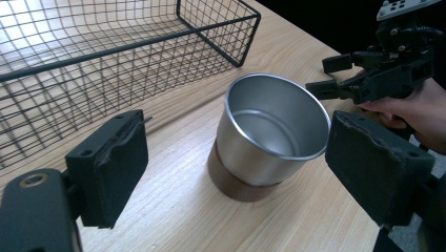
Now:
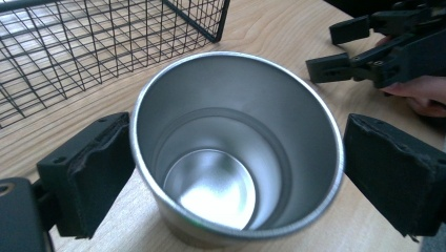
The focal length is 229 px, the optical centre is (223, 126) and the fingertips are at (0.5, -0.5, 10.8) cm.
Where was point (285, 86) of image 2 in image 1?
[299, 94]
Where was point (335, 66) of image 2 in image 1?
[326, 88]
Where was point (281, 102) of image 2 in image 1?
[296, 104]
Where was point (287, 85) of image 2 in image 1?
[301, 94]
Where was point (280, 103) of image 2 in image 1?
[296, 105]
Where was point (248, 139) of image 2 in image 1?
[272, 130]
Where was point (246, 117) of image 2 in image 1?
[270, 115]
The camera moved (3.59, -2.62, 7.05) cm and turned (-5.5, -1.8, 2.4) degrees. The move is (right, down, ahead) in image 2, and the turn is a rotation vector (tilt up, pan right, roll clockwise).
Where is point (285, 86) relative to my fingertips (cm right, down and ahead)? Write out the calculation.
In image 1: (299, 94)
Lens distortion: small
Without the rotation = (299, 94) rotated by (5.5, 1.8, -2.4) degrees = (307, 67)
Parallax in x = 307 - 285 = 22 px
Pixels from centre = 307 - 223 = 84 px
Depth = (focal length × move right - pixels from centre × move ahead) / parallax = (229 × 3.59 - 84 × 7.05) / 22 = (822.11 - 592.2) / 22 = 229.91 / 22 = 10.5 cm
Right of the camera = (x - centre x) × depth / focal length = (285 - 223) × 10.5 / 229 = 2.8 cm
Down from the camera = (y - centre y) × depth / focal length = (86 - 126) × 10.5 / 229 = -1.8 cm
From the fingertips = (right, down, depth) - fingertips = (2.8, -1.8, 10.5) - (0.5, -0.5, 10.8) = (2.3, -1.3, -0.3) cm
Would closing now pinch that exact spot? maybe
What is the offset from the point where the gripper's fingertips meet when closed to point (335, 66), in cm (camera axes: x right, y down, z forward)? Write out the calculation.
In image 1: (326, 88)
Lens distortion: small
Without the rotation = (326, 88) rotated by (5.5, 1.8, -2.4) degrees = (335, 60)
Parallax in y = 60 - 66 = -6 px, too small to triangulate
Estimated depth ≈ 20.6 cm
Right of the camera = (x - centre x) × depth / focal length = (335 - 223) × 20.6 / 229 = 10.1 cm
Down from the camera = (y - centre y) × depth / focal length = (66 - 126) × 20.6 / 229 = -5.4 cm
From the fingertips = (right, down, depth) - fingertips = (10.1, -5.4, 20.6) - (0.5, -0.5, 10.8) = (9.6, -4.9, 9.8) cm
Would closing now pinch that exact spot? no
